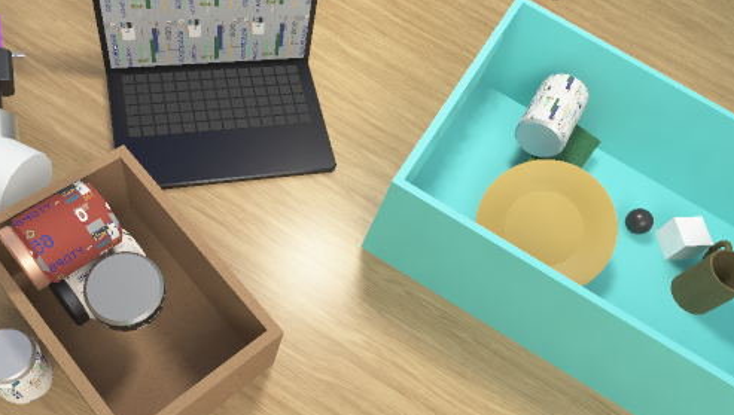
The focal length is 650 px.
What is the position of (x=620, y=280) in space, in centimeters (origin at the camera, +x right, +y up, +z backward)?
(37.0, -10.9, -97.1)

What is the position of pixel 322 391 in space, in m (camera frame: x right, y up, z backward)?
(-0.057, -0.230, -0.787)

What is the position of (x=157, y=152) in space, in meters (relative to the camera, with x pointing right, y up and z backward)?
(-0.294, 0.076, -0.893)

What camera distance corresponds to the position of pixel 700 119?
0.970 meters

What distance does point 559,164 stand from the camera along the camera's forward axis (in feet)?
3.112

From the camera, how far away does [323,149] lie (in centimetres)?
95.9

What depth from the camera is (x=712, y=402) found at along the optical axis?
2.509 ft

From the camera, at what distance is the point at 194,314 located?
0.796 m

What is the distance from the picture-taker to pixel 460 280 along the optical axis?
841 mm

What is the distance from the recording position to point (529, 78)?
1.061 m

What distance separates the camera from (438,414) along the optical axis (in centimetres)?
80.7

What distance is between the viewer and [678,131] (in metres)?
1.000
